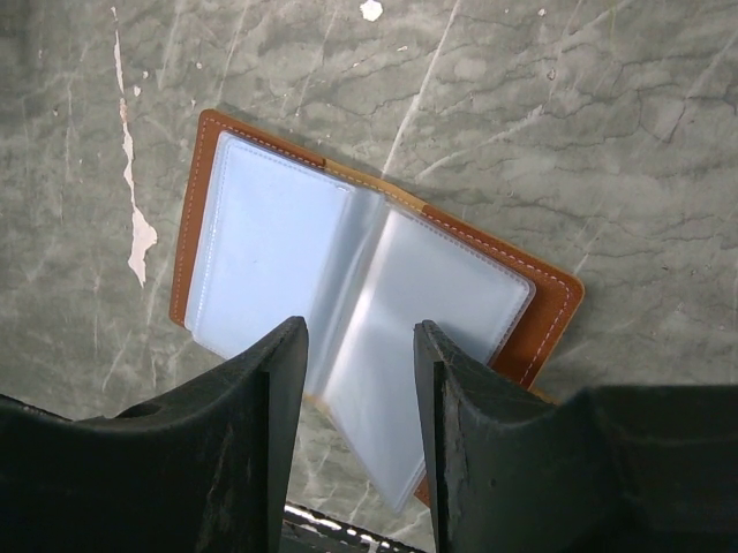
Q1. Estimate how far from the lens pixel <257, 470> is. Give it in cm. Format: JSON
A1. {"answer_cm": 10}

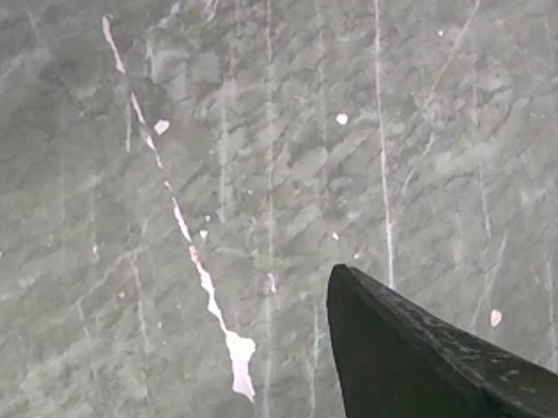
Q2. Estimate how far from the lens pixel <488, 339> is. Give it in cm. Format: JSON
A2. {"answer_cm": 45}

